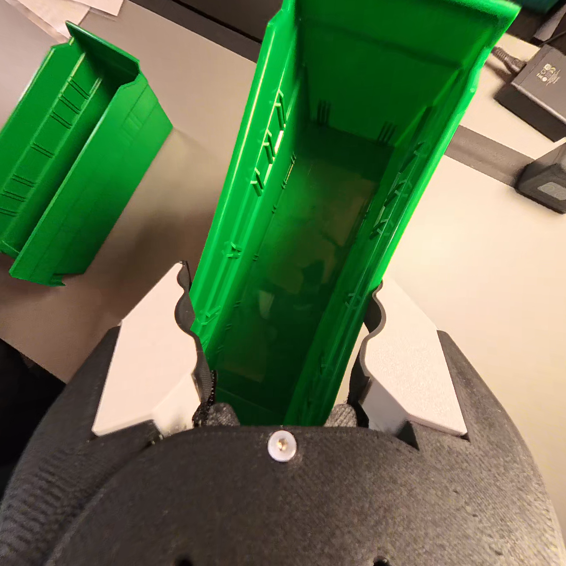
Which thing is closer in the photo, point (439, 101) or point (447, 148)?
point (439, 101)

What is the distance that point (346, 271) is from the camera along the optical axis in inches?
7.24

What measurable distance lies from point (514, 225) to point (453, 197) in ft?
0.285

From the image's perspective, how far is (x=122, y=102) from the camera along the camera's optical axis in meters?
0.273

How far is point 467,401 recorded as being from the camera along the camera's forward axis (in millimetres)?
64

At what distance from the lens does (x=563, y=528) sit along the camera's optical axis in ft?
0.981

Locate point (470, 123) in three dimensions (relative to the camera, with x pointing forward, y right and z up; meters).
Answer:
(0.332, 0.262, 0.223)

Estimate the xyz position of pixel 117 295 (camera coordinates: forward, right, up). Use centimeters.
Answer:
(36.0, -25.1, -1.9)

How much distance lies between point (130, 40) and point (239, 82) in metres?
0.194

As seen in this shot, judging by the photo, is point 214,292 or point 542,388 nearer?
point 214,292

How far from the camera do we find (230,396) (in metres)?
0.216

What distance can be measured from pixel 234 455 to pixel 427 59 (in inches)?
7.72

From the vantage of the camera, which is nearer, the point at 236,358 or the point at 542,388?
the point at 236,358

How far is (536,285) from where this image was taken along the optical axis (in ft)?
1.032

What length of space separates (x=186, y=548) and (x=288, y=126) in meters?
0.200

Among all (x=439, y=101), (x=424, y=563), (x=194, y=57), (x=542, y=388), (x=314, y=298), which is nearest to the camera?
(x=424, y=563)

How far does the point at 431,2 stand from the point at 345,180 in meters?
0.102

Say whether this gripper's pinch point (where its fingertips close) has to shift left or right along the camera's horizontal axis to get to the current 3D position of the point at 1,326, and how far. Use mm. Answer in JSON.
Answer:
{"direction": "left", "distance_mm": 440}

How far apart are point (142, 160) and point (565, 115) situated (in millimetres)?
562

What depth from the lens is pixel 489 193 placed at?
325mm

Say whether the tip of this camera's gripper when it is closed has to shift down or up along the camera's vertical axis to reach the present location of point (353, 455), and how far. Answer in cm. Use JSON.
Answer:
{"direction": "down", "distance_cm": 5.1}

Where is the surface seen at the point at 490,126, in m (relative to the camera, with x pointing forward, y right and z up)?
(0.329, 0.288, 0.218)

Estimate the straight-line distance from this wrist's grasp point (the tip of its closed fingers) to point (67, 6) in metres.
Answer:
0.604

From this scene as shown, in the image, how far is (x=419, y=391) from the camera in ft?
0.217

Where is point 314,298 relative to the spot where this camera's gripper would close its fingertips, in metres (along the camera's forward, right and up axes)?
(0.053, 0.029, -0.028)

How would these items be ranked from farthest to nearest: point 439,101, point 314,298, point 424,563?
point 314,298 > point 439,101 > point 424,563

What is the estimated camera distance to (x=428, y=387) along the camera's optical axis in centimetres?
6.7
